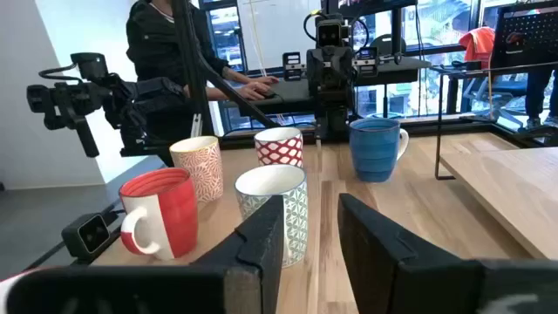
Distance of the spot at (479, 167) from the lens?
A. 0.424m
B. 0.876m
A
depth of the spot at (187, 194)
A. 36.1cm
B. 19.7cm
A
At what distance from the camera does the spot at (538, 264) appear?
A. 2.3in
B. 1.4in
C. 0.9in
B
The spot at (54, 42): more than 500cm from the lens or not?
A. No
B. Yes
A
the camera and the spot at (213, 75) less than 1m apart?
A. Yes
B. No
A
